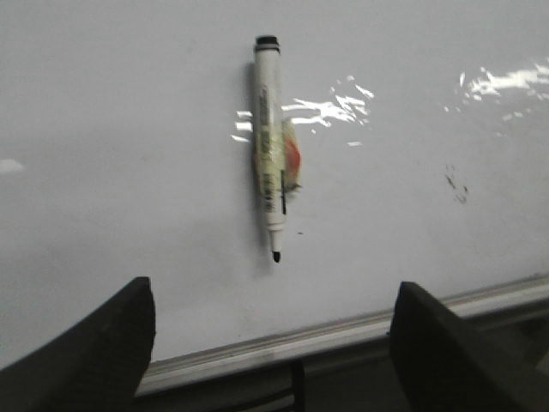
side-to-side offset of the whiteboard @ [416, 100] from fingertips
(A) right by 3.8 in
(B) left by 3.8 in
(A)
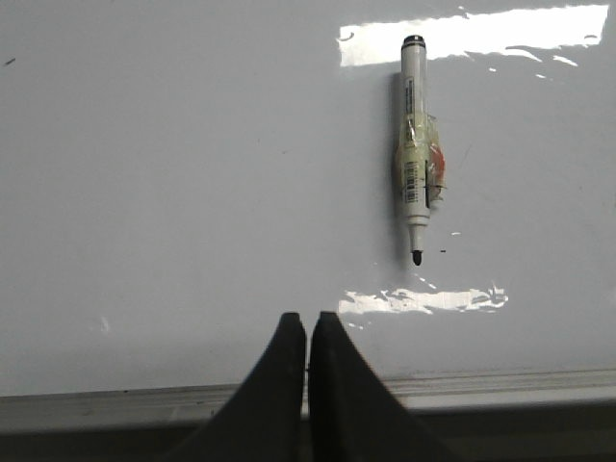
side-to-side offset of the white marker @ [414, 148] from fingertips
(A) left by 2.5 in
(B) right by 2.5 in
(B)
